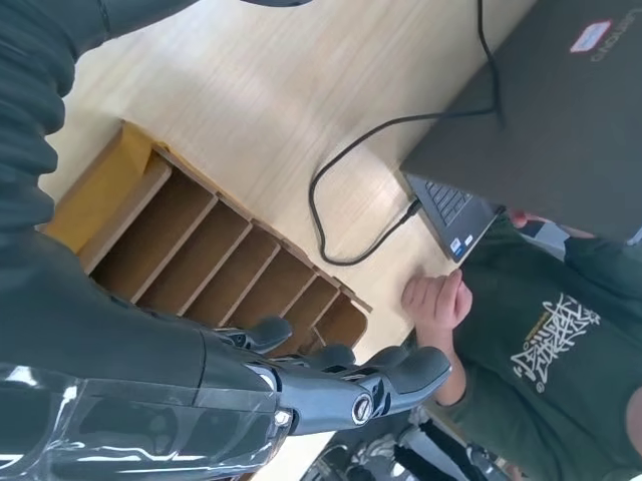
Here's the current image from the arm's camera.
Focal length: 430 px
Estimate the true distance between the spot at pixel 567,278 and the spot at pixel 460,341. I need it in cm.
Approximately 20.0 cm.

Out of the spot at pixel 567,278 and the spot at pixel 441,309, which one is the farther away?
The spot at pixel 567,278, it's more distant.

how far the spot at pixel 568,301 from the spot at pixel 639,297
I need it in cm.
Looks like 9.6 cm.

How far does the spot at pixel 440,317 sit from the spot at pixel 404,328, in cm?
My estimate is 9.7 cm.

